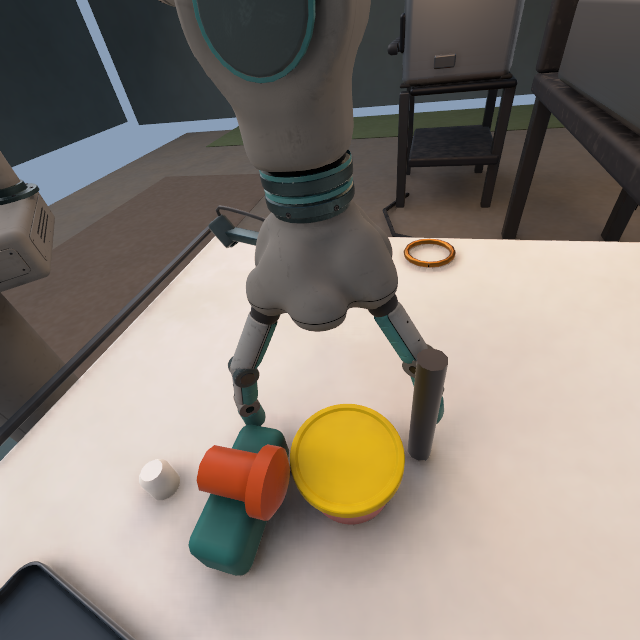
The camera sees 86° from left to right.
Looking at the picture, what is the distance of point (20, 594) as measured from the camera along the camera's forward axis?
0.28 metres

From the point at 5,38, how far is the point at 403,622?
24.075 ft

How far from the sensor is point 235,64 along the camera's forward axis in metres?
0.15

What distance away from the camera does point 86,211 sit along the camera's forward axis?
3.15 meters

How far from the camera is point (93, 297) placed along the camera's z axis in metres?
2.02

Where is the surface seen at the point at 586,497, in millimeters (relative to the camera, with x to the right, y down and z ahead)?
(223, 148, 287)

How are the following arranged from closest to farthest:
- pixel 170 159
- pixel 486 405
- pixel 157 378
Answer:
pixel 486 405 < pixel 157 378 < pixel 170 159

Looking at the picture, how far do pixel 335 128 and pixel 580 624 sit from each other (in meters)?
0.35

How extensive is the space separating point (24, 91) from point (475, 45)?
6191mm

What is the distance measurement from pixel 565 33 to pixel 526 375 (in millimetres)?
1814

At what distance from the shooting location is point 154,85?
5669 millimetres

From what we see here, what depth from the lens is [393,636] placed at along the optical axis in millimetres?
237

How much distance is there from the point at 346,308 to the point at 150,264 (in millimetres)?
2329

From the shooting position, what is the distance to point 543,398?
36.0 centimetres

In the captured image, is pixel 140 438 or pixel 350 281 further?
pixel 140 438

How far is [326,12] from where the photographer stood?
0.14 metres

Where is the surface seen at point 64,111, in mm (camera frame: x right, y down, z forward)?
(-4056, -3310, 5460)

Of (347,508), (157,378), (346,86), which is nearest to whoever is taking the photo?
(346,86)

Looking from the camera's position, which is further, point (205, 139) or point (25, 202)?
point (205, 139)

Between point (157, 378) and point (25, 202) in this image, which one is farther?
point (25, 202)

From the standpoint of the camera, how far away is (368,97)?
16.477 ft

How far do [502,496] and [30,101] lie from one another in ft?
23.66

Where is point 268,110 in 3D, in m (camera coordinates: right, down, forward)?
(-0.025, -0.102, 0.167)
